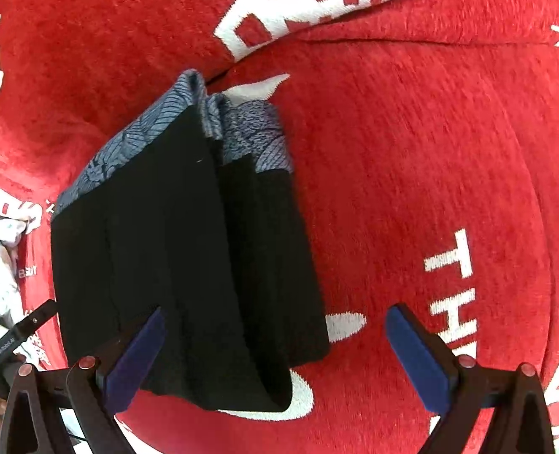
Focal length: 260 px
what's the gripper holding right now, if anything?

nothing, it looks empty

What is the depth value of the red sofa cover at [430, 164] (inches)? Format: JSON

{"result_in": 5.9}

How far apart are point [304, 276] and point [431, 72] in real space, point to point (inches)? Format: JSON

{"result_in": 7.3}

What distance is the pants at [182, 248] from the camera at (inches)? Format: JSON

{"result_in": 5.4}

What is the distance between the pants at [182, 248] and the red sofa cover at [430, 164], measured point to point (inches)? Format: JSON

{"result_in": 6.5}

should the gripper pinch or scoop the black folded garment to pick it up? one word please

pinch

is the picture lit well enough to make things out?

yes, it's bright and even enough to see things clearly.

